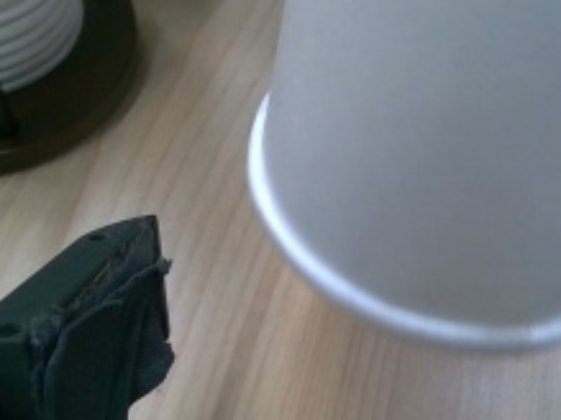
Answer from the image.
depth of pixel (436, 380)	0.171 metres.
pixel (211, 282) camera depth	0.177 metres.
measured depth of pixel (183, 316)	0.171 metres.
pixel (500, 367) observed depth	0.176 metres.
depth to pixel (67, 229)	0.179 metres.
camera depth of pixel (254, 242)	0.186 metres.
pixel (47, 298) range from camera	0.073 metres.
